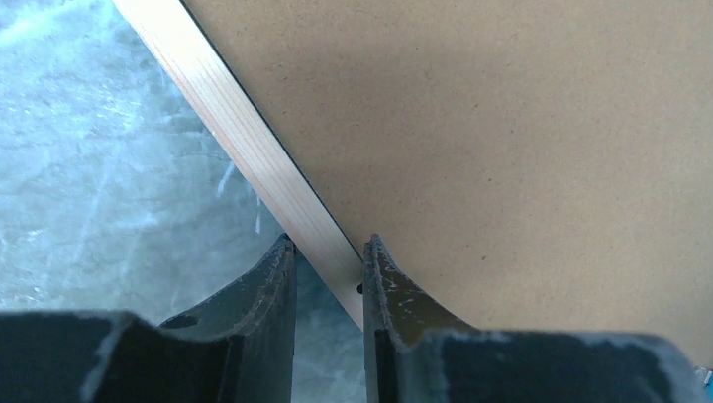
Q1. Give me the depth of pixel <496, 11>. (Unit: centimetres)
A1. Roughly 17.0cm

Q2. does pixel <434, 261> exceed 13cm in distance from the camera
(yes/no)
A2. Yes

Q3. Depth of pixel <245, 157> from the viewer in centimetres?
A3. Roughly 13.8cm

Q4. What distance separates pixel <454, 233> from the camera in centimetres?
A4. Roughly 17.7cm

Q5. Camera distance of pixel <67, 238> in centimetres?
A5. Roughly 13.3cm

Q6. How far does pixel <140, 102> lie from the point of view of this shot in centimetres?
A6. Roughly 13.3cm

